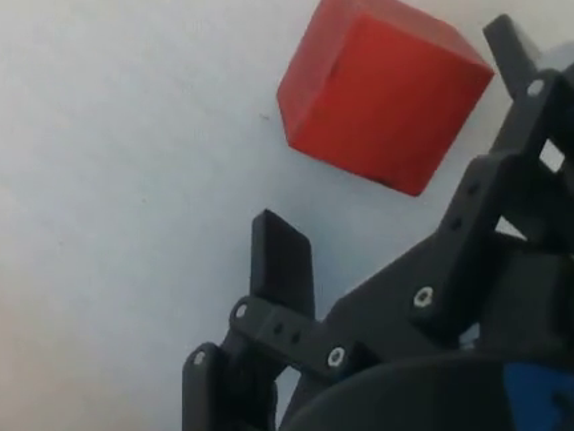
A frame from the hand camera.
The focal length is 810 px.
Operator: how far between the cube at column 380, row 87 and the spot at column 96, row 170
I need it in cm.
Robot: 12.0 cm
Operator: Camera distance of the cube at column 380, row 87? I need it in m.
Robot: 0.251 m
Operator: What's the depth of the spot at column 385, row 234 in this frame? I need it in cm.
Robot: 33.7 cm
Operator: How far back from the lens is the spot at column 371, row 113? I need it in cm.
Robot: 25.5 cm
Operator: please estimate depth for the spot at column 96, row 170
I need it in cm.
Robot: 31.0 cm
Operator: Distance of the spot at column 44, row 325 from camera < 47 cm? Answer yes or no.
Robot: yes
